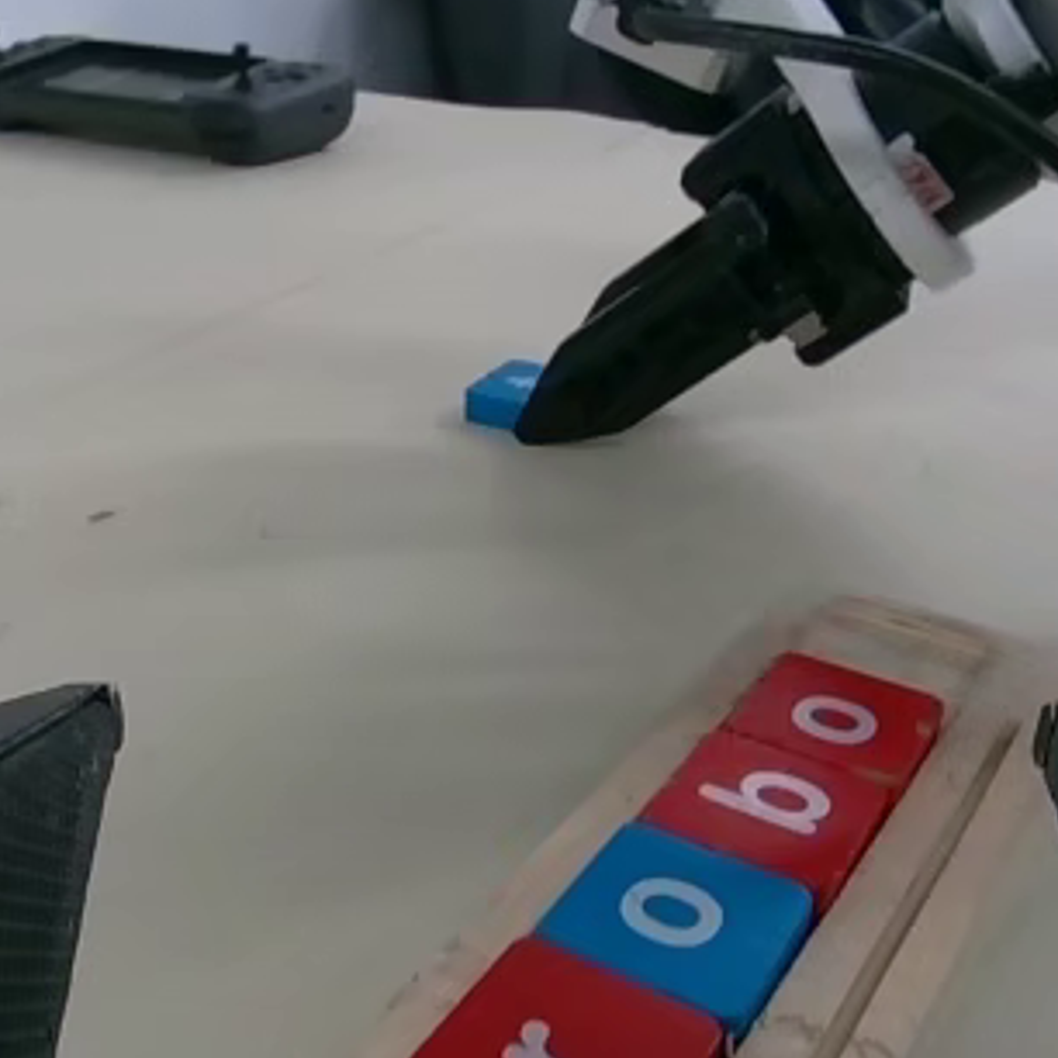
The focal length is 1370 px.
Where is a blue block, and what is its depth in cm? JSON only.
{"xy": [669, 911], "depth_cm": 20.9}
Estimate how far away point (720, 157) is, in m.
0.335
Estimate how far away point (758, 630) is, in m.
0.286
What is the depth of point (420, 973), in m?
0.213
